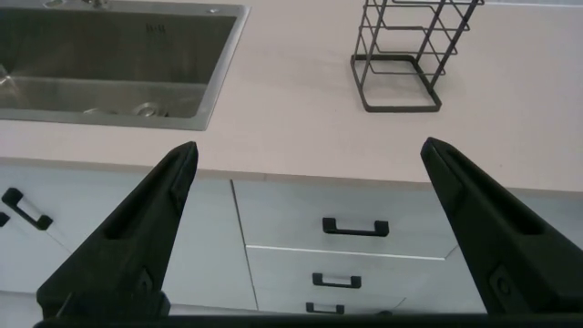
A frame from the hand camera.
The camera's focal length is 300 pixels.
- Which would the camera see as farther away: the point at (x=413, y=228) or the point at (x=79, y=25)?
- the point at (x=79, y=25)
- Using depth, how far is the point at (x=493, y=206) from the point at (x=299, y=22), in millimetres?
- 603 mm
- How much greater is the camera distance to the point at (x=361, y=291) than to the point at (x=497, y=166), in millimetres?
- 344 mm
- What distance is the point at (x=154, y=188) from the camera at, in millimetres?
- 97 mm
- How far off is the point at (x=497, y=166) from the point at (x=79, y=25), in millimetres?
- 841 mm
